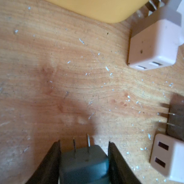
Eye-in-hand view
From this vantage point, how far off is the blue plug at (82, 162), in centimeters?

7.6 cm

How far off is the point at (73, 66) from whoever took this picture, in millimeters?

104 mm

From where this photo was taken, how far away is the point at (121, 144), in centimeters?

12.5 cm

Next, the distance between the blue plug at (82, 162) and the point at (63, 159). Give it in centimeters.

1.6 cm

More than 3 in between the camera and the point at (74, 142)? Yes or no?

yes

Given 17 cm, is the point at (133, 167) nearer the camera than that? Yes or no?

yes

